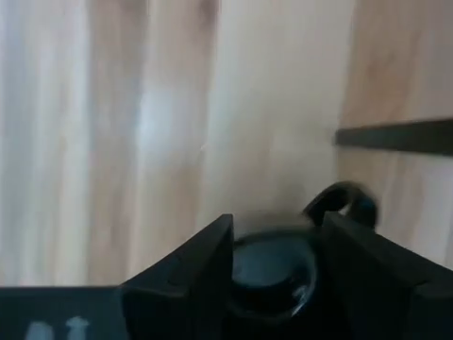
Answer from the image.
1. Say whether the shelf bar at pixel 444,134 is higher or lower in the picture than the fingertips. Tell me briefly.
In the picture, the shelf bar at pixel 444,134 appears higher than the fingertips.
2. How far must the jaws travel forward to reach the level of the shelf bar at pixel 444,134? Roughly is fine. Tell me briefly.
Looks like 1 centimetre.
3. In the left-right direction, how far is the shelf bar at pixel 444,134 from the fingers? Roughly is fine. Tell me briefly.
Close to 6 centimetres to the right.
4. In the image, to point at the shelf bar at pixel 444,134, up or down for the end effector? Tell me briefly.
Up from the camera's view.
